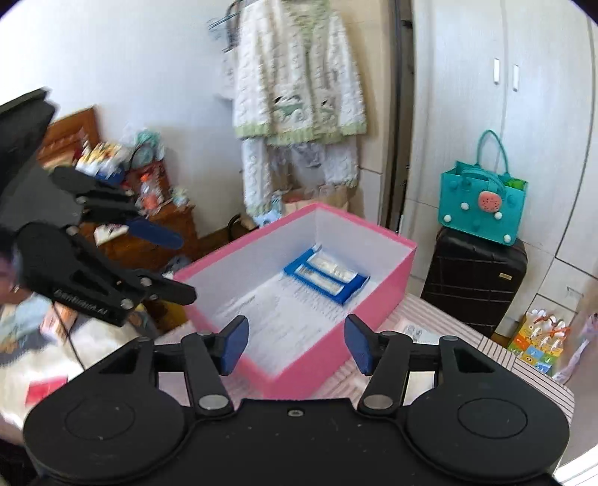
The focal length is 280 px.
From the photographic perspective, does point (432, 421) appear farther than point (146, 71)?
No

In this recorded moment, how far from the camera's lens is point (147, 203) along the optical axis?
1068mm

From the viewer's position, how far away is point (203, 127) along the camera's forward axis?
1354mm

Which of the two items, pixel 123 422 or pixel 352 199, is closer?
pixel 123 422

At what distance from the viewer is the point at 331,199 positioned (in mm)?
1258

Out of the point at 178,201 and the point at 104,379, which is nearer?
the point at 104,379

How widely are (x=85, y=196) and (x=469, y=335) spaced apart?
514mm

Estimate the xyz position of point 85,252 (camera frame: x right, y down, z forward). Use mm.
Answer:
(-132, -4, 140)

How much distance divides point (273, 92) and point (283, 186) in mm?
793

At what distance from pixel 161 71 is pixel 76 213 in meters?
1.368

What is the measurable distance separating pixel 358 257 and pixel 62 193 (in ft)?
1.427

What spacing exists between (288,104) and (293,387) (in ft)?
3.099

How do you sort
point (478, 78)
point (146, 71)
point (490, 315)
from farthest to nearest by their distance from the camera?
point (146, 71)
point (490, 315)
point (478, 78)

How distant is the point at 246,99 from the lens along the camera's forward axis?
0.840 meters

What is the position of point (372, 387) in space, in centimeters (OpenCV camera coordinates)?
(1.9, 3.2, 6.2)

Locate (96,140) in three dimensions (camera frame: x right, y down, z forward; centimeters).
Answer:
(-92.2, -55.8, 97.0)

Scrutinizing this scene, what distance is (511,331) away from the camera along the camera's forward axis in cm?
98.7

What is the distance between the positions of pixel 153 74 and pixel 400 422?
1.543 m

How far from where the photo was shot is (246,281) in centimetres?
44.9

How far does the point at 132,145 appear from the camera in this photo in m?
1.050

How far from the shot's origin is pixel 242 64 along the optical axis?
30.99 inches

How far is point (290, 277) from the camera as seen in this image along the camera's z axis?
49.2cm

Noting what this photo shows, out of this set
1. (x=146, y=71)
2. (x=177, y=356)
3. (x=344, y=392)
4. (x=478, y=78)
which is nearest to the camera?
(x=177, y=356)
